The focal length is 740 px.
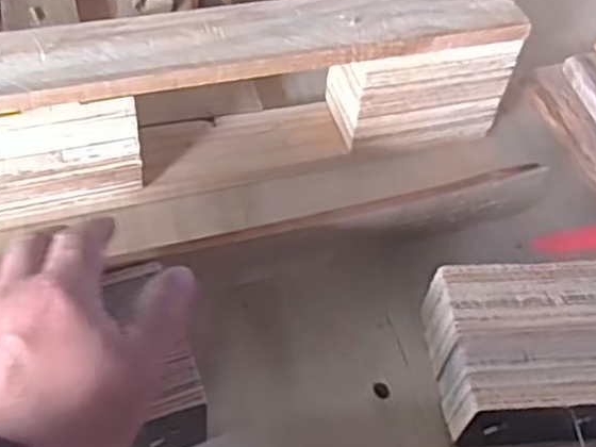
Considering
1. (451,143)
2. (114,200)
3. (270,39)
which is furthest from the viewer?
(451,143)

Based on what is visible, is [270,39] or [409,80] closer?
[270,39]

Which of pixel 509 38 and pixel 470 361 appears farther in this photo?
pixel 509 38

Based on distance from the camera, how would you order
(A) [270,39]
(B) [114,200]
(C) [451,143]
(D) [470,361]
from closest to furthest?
(D) [470,361]
(A) [270,39]
(B) [114,200]
(C) [451,143]

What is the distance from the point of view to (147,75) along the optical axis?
0.440 meters

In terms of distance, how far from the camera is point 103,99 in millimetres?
445

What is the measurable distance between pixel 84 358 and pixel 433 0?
338 mm

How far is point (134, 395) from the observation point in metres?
0.335

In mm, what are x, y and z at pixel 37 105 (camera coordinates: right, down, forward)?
(-153, -69, 431)

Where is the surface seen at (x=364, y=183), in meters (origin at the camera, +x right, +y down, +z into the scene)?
(0.050, -0.031, 0.561)

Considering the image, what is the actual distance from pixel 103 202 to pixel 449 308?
243 millimetres

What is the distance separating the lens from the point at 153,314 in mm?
361

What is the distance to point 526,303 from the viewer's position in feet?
1.458

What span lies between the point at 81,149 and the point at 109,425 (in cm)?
20.6

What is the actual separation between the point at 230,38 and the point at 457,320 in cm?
22.2

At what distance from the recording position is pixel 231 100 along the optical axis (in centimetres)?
58.5

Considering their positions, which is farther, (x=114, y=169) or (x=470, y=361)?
(x=114, y=169)

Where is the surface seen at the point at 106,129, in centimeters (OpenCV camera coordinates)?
(-12.0, -6.0, 46.2)

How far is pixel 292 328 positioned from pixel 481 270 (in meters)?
0.123

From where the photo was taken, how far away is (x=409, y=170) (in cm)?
57.1

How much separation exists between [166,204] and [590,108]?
13.29 inches

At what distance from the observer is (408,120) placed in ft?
1.803

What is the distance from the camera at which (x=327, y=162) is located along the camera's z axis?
1.826ft
